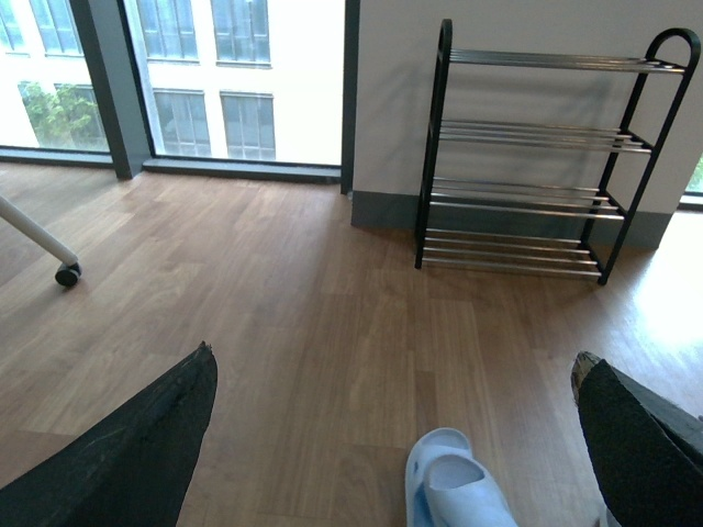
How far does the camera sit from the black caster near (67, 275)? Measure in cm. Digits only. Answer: 102.6
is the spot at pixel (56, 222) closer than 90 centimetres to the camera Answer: no
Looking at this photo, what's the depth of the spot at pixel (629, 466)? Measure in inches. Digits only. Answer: 3.1
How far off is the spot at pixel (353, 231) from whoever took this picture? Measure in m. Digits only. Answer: 1.280
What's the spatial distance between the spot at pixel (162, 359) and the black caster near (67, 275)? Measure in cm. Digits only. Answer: 41.2
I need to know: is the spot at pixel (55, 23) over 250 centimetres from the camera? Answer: no
